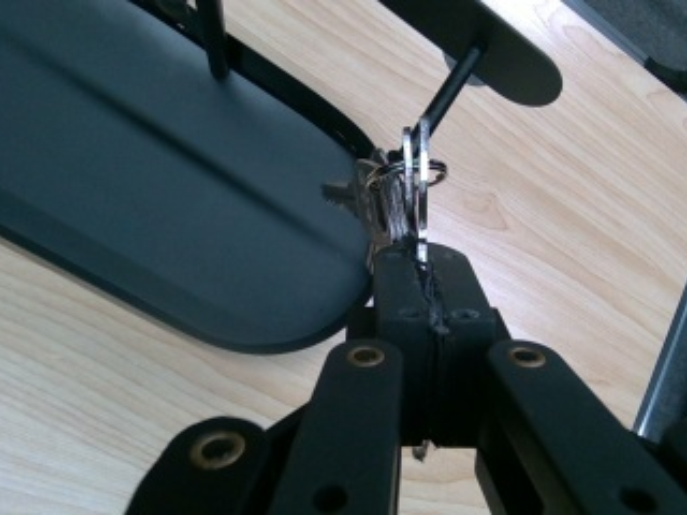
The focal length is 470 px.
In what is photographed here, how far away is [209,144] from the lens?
28.5 centimetres

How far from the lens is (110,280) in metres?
0.270

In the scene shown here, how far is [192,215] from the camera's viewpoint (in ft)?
0.922

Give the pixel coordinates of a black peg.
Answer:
[451, 97]

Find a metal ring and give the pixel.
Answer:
(404, 198)

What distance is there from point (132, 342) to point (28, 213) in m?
0.088

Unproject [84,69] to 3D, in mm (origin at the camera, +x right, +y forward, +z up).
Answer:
(-145, 273, 106)

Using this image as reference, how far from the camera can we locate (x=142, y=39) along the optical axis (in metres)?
0.281

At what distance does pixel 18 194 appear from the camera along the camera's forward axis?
10.37 inches

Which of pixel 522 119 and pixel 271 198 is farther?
pixel 522 119

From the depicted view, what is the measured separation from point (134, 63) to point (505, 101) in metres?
0.245

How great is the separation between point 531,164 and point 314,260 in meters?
0.176

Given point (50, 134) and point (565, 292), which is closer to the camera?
point (50, 134)

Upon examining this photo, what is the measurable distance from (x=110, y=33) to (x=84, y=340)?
17.5 cm

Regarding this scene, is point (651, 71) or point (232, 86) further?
point (651, 71)

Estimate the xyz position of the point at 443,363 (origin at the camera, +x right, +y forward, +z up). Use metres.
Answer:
(0.018, 0.081, -0.019)

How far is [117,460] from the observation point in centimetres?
26.7

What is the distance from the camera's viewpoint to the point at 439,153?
319 mm

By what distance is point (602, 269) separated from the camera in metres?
0.343
